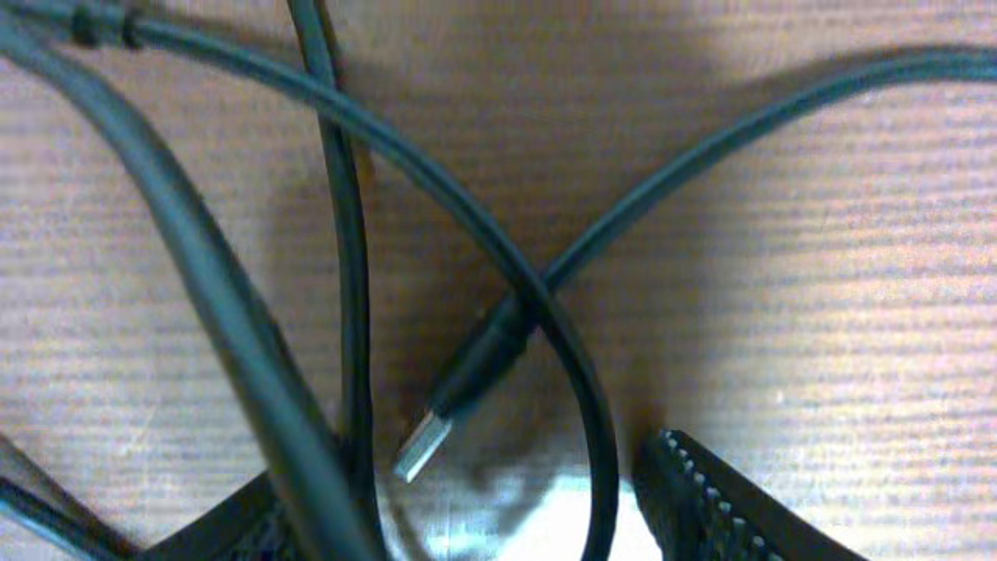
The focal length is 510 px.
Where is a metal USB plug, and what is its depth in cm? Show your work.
Position in the image: (429, 444)
Edge pixels: (399, 476), (442, 416)
Apparent size = √((442 − 399)² + (476 − 416)²) = 74 px
Physical size ≈ 1.5 cm
Distance from the camera = focal length × physical size / apparent size = 510 × 1.5 / 74 = 10.3 cm
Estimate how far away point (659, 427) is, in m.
0.098
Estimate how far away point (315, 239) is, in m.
0.092
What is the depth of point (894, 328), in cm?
9.6
